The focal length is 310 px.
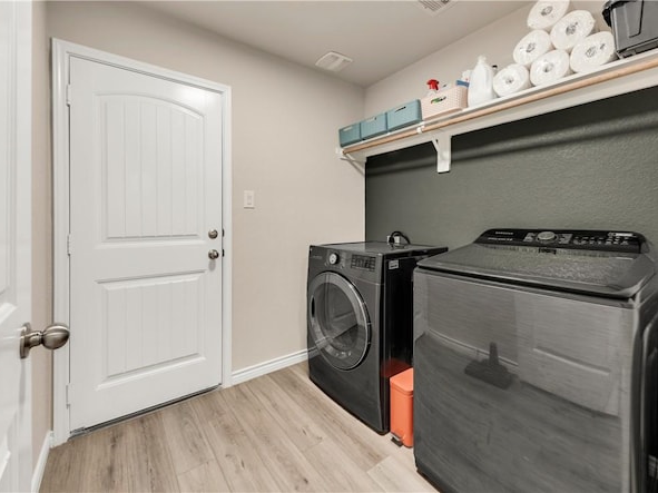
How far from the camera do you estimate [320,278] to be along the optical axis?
2.09 m

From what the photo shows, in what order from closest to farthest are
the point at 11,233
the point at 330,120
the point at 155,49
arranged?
the point at 11,233 < the point at 155,49 < the point at 330,120

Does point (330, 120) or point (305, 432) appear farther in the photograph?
point (330, 120)

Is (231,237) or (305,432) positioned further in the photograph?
(231,237)

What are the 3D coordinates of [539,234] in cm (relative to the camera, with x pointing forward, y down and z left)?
(161, -6, -106)

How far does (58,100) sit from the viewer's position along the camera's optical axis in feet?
5.01

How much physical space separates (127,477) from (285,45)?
2.58 meters

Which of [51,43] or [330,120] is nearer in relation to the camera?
[51,43]

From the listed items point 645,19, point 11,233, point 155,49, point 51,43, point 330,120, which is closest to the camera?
point 11,233

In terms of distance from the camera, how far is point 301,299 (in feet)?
8.12

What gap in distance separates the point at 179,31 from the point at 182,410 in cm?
229

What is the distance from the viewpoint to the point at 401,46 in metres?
2.16

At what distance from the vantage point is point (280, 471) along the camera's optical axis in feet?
4.75

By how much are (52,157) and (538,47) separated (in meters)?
2.40

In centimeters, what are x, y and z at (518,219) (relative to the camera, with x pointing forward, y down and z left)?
(185, -16, -110)

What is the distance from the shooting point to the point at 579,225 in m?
1.62

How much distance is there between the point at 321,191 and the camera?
255cm

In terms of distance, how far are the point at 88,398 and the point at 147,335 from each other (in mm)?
401

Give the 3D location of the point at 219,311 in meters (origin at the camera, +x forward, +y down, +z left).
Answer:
(2.09, 0.43, 0.73)

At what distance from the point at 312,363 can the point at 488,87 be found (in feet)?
6.47

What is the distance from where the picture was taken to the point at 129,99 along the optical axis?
172cm

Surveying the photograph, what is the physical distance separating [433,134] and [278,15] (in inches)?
45.9

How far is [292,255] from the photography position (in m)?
2.41
